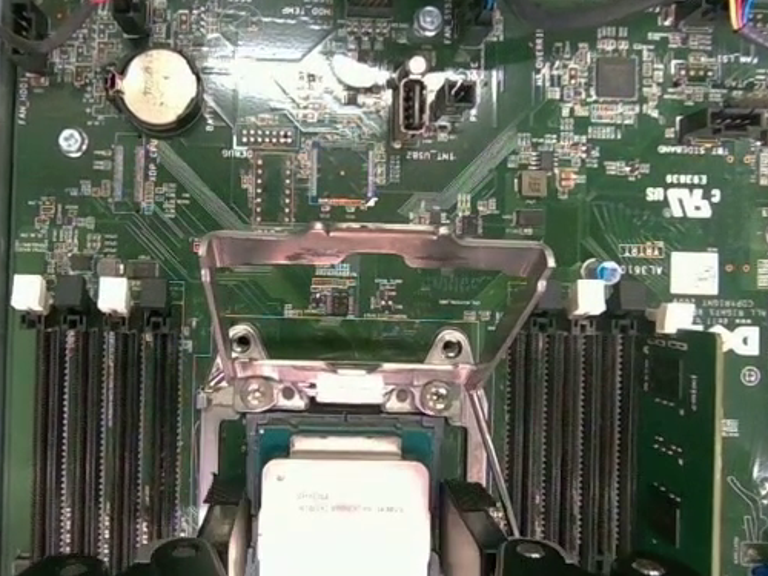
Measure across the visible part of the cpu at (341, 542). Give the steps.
True span ≈ 4.3 cm
Opposite edges: (257, 542), (430, 542)
Span in pixels = 430 - 257 = 173 px
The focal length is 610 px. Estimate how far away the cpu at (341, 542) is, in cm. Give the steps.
Depth = focal length × true span / span in pixels = 610 × 4.3 / 173 = 15.2 cm
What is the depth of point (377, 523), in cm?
15.0
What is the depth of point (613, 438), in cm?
16.2
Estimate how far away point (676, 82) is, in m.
0.166
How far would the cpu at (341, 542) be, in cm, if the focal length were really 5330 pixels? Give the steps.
Depth = focal length × true span / span in pixels = 5330 × 4.3 / 173 = 132.5 cm
